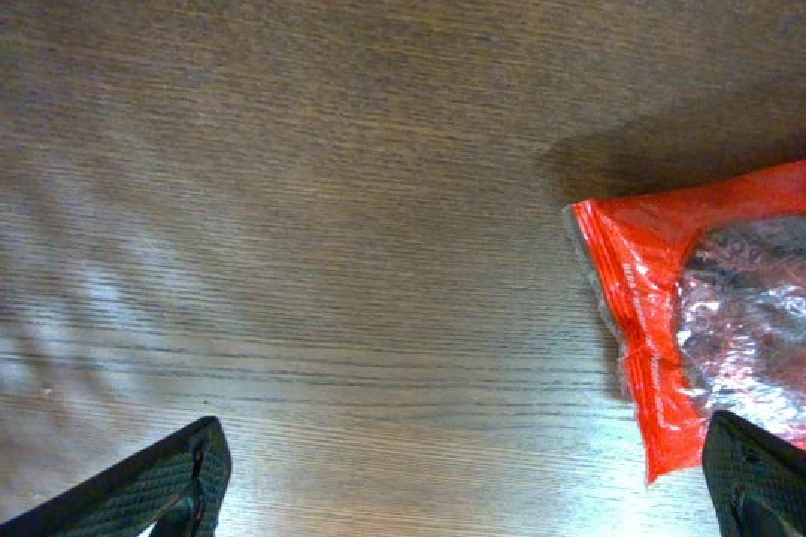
Gripper needs to face the red snack bag at x=769, y=270. What's the shift across and up/down? [inches] A rough figure will do. Use a full sentence.
Centering the claw on the red snack bag at x=769, y=270 means moving it 3in right and 0in up.
From this vantage point, how far off is the red snack bag at x=769, y=270? [inches] A rough figure will do. Use a full sentence.
Looking through the camera, the red snack bag at x=769, y=270 is about 5in away.
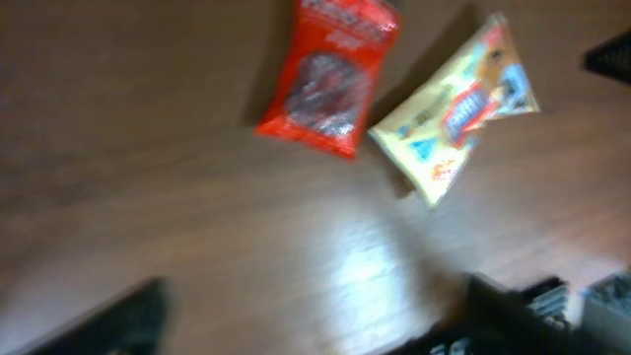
From this vantage point, how far off is the red snack bag at x=347, y=29? [inches] A rough figure will do. Use a full sentence.
Looking through the camera, the red snack bag at x=347, y=29 is about 12in away.
